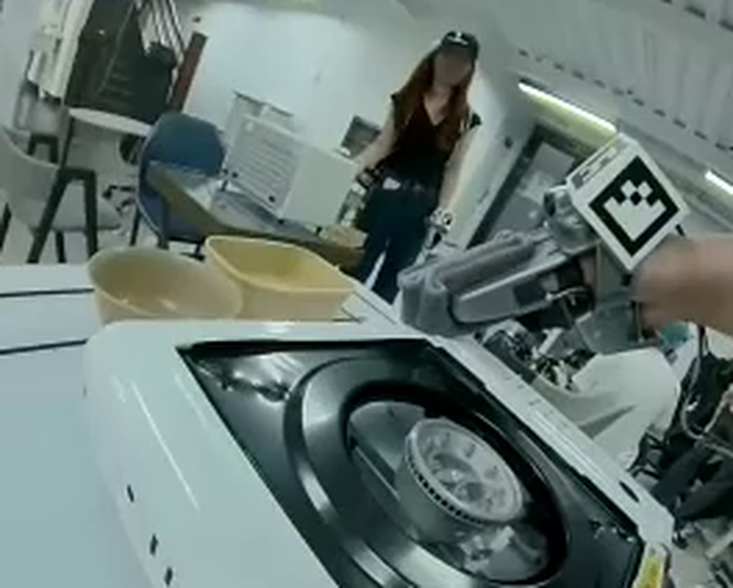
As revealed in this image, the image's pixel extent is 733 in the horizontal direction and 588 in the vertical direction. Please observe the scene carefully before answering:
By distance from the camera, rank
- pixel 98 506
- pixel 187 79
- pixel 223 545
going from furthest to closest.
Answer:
pixel 187 79 → pixel 98 506 → pixel 223 545

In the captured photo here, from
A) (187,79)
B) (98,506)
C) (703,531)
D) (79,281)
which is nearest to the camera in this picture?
(98,506)

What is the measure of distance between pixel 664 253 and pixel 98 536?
40.2 cm

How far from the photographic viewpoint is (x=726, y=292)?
10.50 inches

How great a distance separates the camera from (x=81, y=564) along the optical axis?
5.61 inches

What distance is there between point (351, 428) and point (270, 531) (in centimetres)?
6.3

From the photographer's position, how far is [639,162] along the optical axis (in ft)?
0.88

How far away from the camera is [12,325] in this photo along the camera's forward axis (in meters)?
0.26

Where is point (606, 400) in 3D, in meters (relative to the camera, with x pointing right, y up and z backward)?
(0.714, -0.288, -1.119)

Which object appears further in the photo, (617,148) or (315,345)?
(617,148)

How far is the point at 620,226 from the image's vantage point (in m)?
0.28

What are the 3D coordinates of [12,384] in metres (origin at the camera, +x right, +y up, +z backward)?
(-0.224, -0.046, -0.213)

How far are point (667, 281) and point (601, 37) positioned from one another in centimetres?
457.0

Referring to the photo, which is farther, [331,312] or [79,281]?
[331,312]

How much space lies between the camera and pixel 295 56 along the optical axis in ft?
18.88

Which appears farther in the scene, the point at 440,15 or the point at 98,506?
the point at 440,15

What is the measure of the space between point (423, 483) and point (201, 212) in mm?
1243

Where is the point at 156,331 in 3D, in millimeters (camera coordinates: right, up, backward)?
(-89, -13, -167)

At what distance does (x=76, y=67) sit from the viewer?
13.993ft

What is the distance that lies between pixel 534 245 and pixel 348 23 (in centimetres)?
609.9

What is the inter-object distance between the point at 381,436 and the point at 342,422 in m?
0.02

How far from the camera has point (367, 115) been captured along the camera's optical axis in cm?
528.2

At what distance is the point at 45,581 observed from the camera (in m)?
0.13
